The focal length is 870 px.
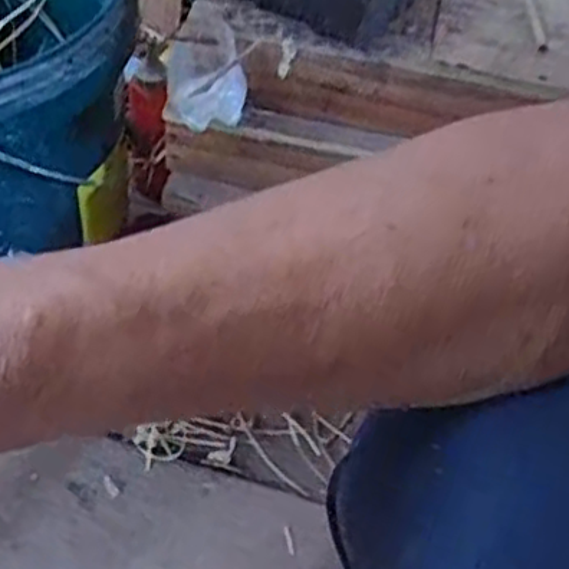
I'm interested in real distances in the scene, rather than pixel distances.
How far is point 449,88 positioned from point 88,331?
452 millimetres

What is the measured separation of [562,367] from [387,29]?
0.38 meters

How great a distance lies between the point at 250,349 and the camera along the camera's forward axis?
196mm

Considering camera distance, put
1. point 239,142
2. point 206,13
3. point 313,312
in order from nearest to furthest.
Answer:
point 313,312 → point 206,13 → point 239,142

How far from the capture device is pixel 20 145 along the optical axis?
0.58 metres

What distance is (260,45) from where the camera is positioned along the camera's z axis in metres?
0.57

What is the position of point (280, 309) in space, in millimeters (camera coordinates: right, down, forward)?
(-1, 6, 199)

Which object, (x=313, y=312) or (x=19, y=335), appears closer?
(x=19, y=335)

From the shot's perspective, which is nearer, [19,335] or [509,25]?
[19,335]

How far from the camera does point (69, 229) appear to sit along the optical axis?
68.5 cm

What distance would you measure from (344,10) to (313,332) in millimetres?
410

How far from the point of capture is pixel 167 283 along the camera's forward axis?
189mm

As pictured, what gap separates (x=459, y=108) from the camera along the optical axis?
0.60 meters

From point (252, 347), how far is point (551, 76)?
44.3cm

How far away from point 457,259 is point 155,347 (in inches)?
3.10

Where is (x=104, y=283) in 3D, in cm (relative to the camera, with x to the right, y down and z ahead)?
(-3.8, 0.0, 18.1)

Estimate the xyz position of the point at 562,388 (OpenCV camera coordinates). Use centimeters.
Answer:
(8.0, 3.0, 25.8)

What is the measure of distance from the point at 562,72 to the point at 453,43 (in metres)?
0.07

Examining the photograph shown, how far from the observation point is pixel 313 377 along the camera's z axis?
209 mm

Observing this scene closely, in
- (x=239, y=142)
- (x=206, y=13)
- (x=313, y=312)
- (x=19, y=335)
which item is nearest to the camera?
(x=19, y=335)

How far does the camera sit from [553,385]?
258 millimetres

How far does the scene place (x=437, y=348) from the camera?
8.90 inches
